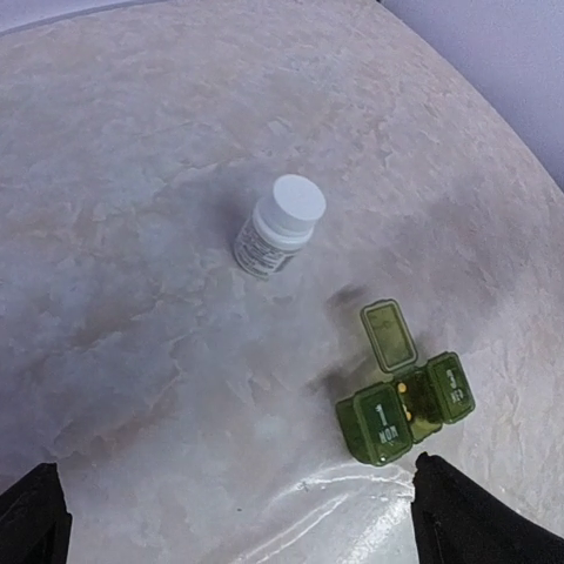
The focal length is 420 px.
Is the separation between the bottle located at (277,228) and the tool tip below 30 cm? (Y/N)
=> Y
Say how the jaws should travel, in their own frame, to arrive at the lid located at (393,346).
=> right: 9.0 cm; down: 4.4 cm; forward: 12.2 cm
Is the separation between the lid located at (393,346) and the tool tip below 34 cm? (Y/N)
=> Y
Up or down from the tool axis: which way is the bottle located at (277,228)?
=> up
